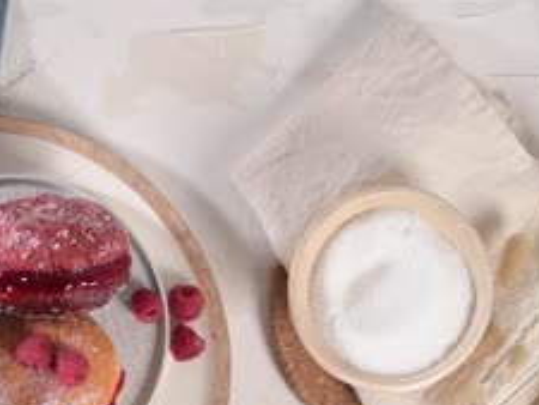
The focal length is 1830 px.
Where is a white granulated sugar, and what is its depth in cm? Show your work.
Pixel: (391, 293)
Opposite edges: (362, 216), (420, 370)
Span in pixels = sqrt((420 - 362)^2 + (370 - 216)^2) = 165 px
True span: about 9.1 cm
Distance from the camera = focal length * true span / span in pixels = 1830 * 9.1 / 165 = 100.9 cm
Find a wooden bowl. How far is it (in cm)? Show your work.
Pixel: (444, 228)
Opposite edges: (293, 319), (482, 248)
Span in pixels = sqrt((482 - 293)^2 + (319 - 248)^2) = 202 px
True span: about 11.3 cm
Distance from the camera = focal length * true span / span in pixels = 1830 * 11.3 / 202 = 102.4 cm
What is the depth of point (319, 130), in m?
1.057
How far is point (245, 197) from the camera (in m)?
1.058
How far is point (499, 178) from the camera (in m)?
1.041
